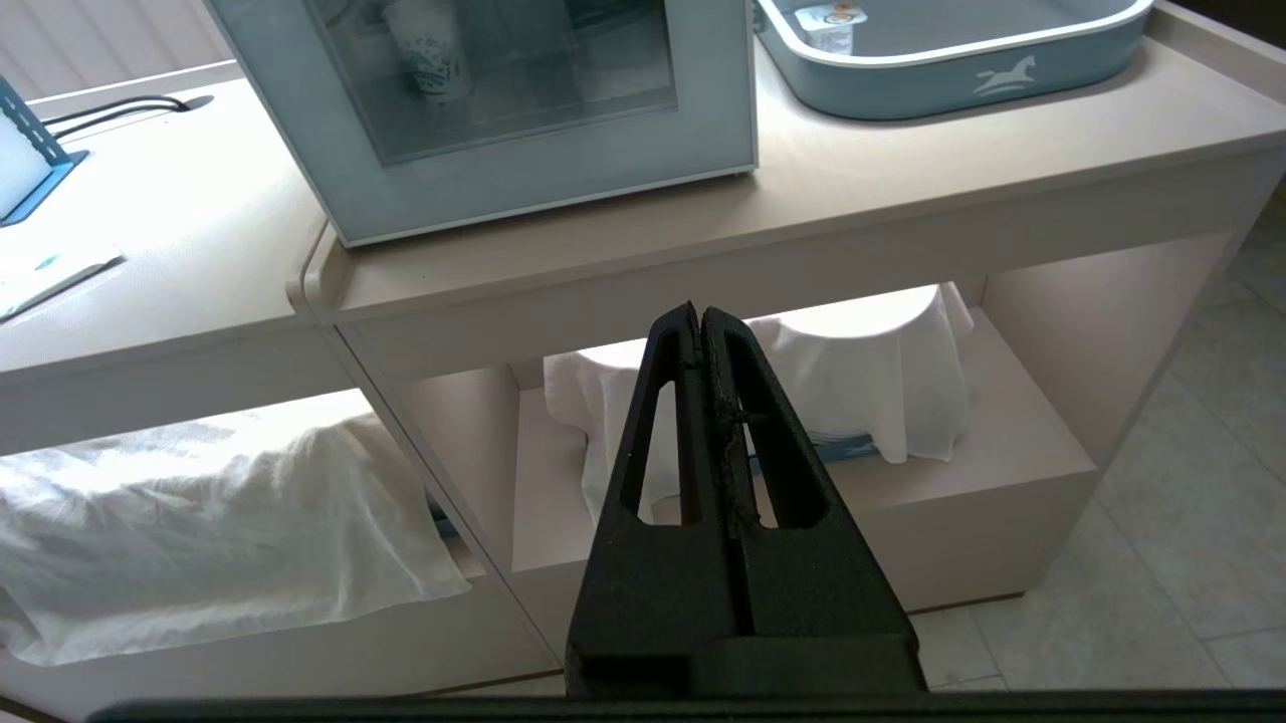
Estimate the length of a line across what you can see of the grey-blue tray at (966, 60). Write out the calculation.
Actual size ~ 33.6 cm
Edges: (772, 60), (1130, 60)
Apparent size = 1130 - 772 = 358 px
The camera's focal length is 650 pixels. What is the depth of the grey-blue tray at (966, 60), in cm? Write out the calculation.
Distance from the camera = focal length * actual size / apparent size = 650 * 33.6 / 358 = 61.0 cm
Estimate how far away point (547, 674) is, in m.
1.168
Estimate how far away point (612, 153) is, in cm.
55.0
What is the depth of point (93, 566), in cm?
92.9
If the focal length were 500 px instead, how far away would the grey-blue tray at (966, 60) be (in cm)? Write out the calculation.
Distance from the camera = focal length * actual size / apparent size = 500 * 33.6 / 358 = 46.9 cm
